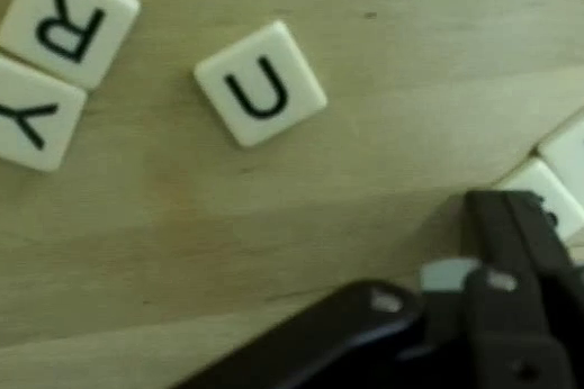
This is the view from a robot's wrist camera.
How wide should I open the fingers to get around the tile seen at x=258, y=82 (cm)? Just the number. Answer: 1.9
